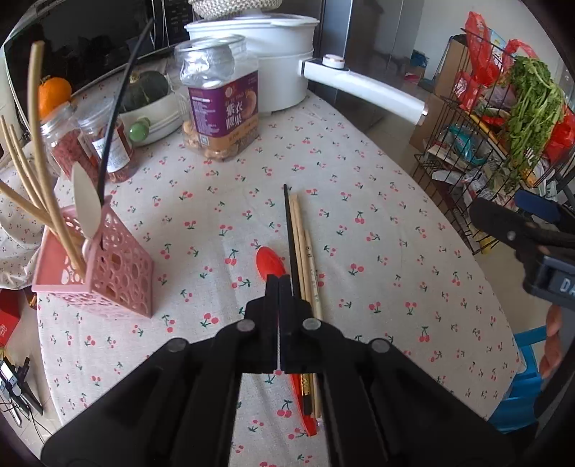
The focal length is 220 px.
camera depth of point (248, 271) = 21cm
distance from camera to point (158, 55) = 36cm
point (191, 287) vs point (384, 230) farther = point (384, 230)
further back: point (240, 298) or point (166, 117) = point (166, 117)
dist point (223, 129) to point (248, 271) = 17cm
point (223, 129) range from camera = 25cm
